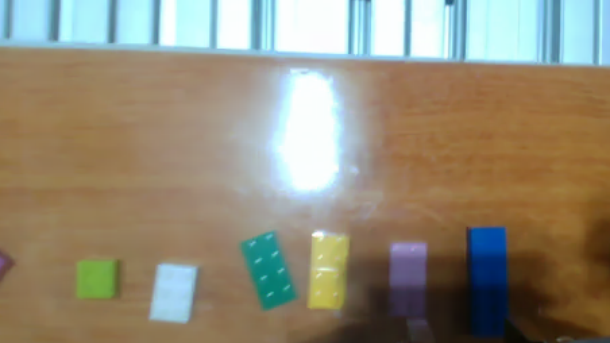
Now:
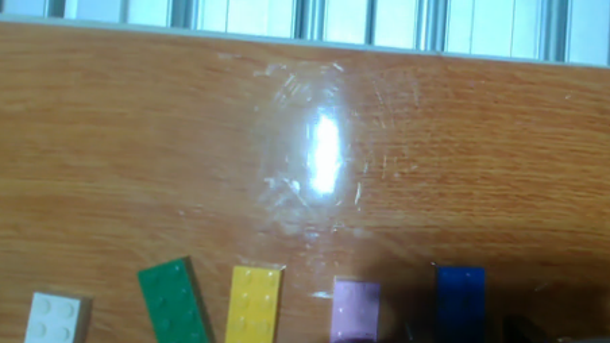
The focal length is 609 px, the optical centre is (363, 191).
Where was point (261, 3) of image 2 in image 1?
[319, 27]
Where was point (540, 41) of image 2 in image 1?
[539, 44]
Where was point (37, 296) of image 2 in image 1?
[160, 267]
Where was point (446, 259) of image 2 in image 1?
[475, 222]
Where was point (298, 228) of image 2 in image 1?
[359, 204]
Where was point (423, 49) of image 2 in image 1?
[448, 56]
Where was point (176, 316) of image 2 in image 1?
[272, 275]
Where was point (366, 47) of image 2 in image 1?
[405, 59]
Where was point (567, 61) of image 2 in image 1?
[562, 61]
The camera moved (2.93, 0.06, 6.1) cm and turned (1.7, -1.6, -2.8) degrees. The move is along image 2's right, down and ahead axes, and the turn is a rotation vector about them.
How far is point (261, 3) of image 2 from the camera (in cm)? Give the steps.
Same point in image 1: (319, 27)
Lens distortion: small
Without the rotation = (319, 27) rotated by (-1.7, 1.6, 2.8) degrees = (344, 45)
Disparity in x = 344 - 261 = 83 px
Pixels from centre = 344 - 363 = -19 px
Depth = (focal length * move right - pixels from centre * move ahead) / disparity = (609 * 2.93 - (-19) * 6.1) / 83 = (1784.37 - (-115.9)) / 83 = 1900.27 / 83 = 22.9 cm
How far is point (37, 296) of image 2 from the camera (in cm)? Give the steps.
Same point in image 1: (160, 267)
Lens distortion: small
Without the rotation = (160, 267) rotated by (-1.7, 1.6, 2.8) degrees = (174, 275)
Disparity in x = 174 - 37 = 137 px
Pixels from centre = 174 - 363 = -189 px
Depth = (focal length * move right - pixels from centre * move ahead) / disparity = (609 * 2.93 - (-189) * 6.1) / 137 = (1784.37 - (-1152.9)) / 137 = 2937.27 / 137 = 21.4 cm
